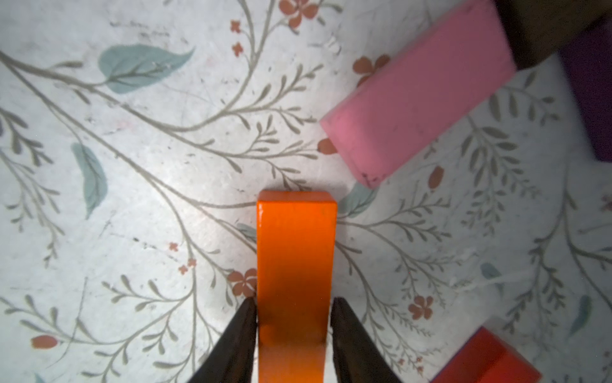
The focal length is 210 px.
If the hand keeps moving straight where it points, how far until the fingertips are level with the dark brown block at [547, 26]? Answer in centimetres. Format: JSON Answer: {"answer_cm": 2.3}
Is moving up or moving down in the wrist cam view what aims the gripper at the long orange bar at [295, 249]? Format: JSON Answer: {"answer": "up"}
How much should the hand move up or down, in its own frame, to line up with the dark brown block at [547, 26]? Answer in centimetres. Format: JSON Count down as positive. Answer: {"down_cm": -10.0}
How far is it, along the gripper's heading, from the fingertips to the pink block at [420, 92]? Answer in centimetres. Format: JSON Answer: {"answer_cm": 1.3}
how much to move the arm left or right and up or down so it lines up with the red block at [486, 357]
Answer in centimetres. Format: JSON Count right and down as positive. Answer: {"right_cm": 9.5, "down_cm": 3.1}
can u tell if the dark brown block at [547, 26] is left or right of gripper
Format: JSON Answer: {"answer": "right"}
How far off is the long orange bar at [295, 249] from whoever took this picture? Answer in centimetres. Format: JSON Answer: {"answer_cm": 7.8}
how do i move the hand so it points straight at the pink block at [420, 92], left/right and up/down
Answer in centimetres. Format: JSON Use signs: + is right and down. Answer: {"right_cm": 4.0, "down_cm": -8.2}
